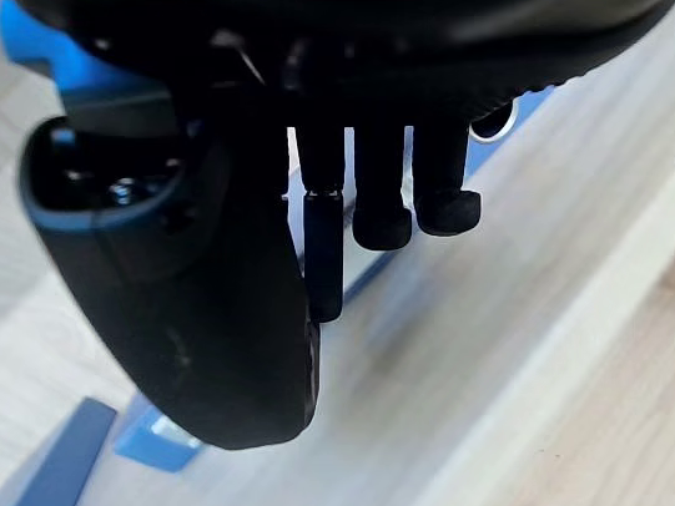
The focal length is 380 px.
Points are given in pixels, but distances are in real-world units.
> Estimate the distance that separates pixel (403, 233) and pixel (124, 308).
Taking depth into account, pixel (403, 233) and pixel (124, 308) are 8.1 centimeters apart.
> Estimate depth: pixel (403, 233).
Pixel (403, 233) lies at roughly 11.7 centimeters from the camera.
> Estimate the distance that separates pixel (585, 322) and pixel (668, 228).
From pixel (585, 322) to pixel (668, 228) it is 3.3 centimeters.
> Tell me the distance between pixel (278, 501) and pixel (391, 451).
The Euclidean distance from pixel (278, 501) to pixel (391, 451) measures 5.1 centimeters.
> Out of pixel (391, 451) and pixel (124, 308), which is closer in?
Comparing how far pixel (391, 451) and pixel (124, 308) are from the camera, the nearer is pixel (124, 308).
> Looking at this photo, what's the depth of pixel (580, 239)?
The distance from the camera to pixel (580, 239) is 10.0 centimeters.
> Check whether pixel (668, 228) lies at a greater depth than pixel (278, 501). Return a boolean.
false
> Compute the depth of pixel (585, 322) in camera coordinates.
The distance from the camera to pixel (585, 322) is 8.7 centimeters.
